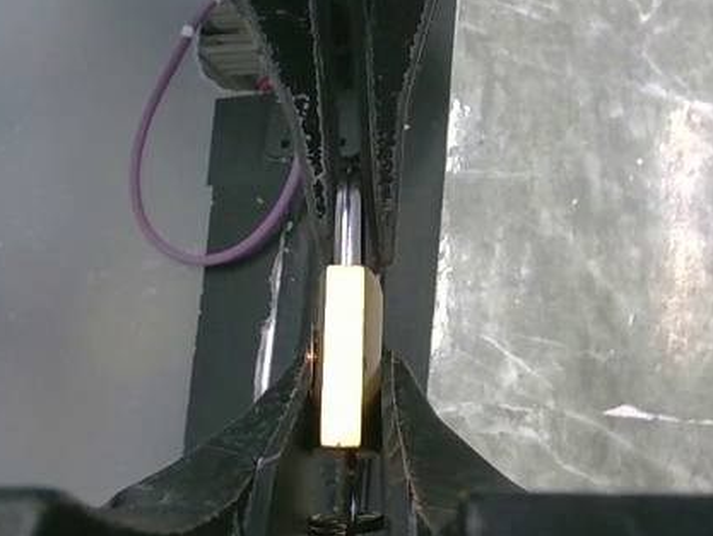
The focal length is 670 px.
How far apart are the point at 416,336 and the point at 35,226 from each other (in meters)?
0.306

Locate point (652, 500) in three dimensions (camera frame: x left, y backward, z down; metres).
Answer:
(-0.015, -0.033, 0.012)

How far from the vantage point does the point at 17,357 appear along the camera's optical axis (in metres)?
0.494

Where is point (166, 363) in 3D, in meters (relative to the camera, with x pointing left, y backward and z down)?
(0.128, -0.456, 0.065)

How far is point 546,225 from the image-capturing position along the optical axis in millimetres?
407

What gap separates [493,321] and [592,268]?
66mm

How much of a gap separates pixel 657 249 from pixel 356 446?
329mm

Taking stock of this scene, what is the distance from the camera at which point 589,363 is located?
382 mm

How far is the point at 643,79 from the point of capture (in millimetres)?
408

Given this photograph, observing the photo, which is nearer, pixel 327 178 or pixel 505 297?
pixel 327 178

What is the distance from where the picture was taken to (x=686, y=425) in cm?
36.0

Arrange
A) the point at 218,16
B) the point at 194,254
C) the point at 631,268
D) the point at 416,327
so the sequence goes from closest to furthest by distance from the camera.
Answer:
the point at 631,268 < the point at 416,327 < the point at 194,254 < the point at 218,16

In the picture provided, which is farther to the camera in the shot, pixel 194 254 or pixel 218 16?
pixel 218 16

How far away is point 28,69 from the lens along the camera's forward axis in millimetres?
551

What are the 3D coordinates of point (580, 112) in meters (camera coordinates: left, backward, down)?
(-0.139, -0.416, -0.096)

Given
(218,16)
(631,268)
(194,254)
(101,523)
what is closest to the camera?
(101,523)

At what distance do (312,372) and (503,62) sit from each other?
359 millimetres

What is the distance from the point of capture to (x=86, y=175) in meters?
0.511

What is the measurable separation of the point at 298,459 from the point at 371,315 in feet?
0.092

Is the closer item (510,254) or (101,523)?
(101,523)

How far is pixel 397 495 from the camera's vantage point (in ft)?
0.253

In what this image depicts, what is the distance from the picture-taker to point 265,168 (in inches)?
18.20

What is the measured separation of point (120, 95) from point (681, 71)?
39.3 cm
